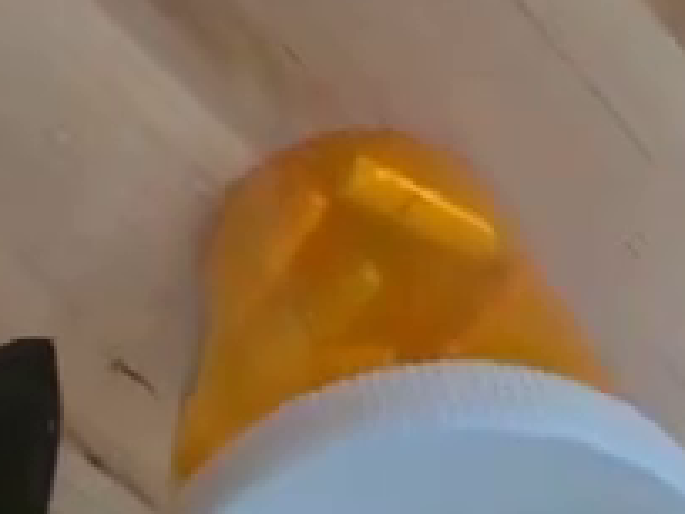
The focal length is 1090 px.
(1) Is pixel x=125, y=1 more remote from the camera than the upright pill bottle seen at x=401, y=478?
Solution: Yes.
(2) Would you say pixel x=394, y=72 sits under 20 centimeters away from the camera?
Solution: Yes.
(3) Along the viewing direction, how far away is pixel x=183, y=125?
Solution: 12.8 centimeters.
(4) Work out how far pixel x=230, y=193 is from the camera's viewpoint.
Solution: 13.2 centimeters.
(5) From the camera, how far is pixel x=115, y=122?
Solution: 12.7 centimeters.
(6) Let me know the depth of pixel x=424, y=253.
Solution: 12.0 centimeters.
